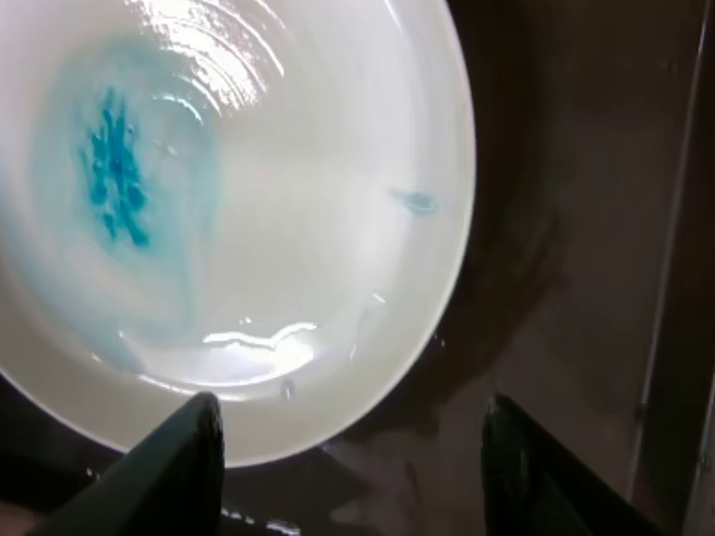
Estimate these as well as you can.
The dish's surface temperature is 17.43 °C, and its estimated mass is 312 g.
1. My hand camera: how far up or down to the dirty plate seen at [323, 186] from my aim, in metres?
0.007 metres up
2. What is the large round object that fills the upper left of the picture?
A white plate
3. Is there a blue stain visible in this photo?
Yes, there is.
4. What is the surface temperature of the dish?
The dish's surface temperature is 17.43 °C.
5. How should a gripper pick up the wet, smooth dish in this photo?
Grip it firmly but gently by the rim, since its wet surface may be slippery.
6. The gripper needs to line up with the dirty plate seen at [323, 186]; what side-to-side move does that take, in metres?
0.008 metres left
